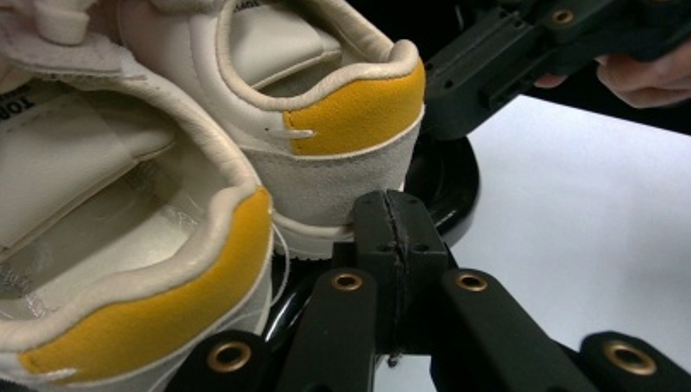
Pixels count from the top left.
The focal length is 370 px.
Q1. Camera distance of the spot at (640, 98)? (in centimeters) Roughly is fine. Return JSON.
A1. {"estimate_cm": 16}

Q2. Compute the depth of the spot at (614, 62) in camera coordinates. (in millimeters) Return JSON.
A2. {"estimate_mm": 147}

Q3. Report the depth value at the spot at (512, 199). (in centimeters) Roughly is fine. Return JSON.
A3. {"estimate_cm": 31}

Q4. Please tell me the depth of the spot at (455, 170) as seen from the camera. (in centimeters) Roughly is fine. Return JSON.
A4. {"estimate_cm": 19}

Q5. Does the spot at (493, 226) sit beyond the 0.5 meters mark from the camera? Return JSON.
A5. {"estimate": false}

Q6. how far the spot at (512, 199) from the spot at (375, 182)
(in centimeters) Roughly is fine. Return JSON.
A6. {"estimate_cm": 25}

